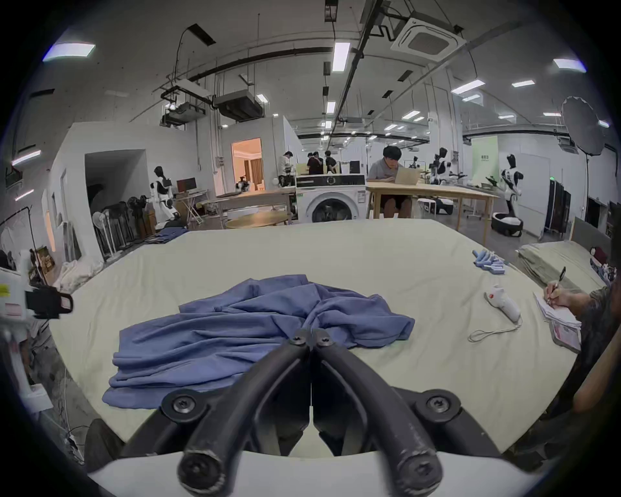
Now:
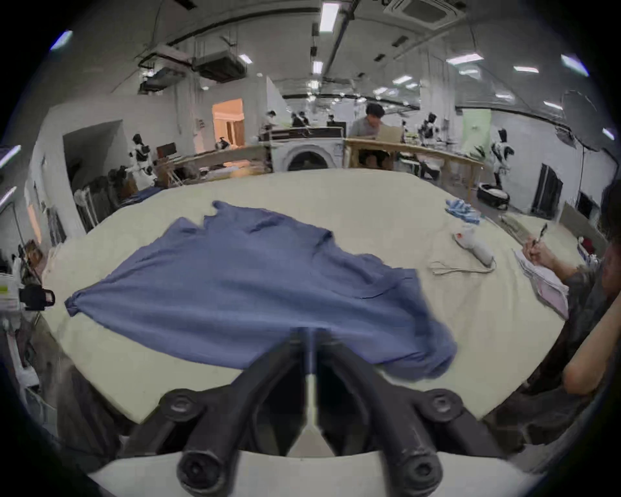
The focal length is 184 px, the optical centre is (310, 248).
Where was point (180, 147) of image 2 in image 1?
[200, 182]
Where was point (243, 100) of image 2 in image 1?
[261, 140]
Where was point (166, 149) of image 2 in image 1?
[186, 183]
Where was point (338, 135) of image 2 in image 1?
[361, 182]
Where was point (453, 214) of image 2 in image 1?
[481, 267]
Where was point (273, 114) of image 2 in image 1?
[290, 154]
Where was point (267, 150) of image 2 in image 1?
[292, 197]
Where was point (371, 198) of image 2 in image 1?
[406, 259]
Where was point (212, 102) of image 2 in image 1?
[232, 141]
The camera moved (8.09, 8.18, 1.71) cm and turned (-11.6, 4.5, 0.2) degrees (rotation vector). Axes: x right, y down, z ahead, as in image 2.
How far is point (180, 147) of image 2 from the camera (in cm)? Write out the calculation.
In image 1: (200, 182)
Lens distortion: too large to triangulate
Estimated depth ~ 438.2 cm
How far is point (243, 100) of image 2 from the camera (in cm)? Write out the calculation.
In image 1: (261, 140)
Lens distortion: too large to triangulate
Estimated depth ~ 445.7 cm
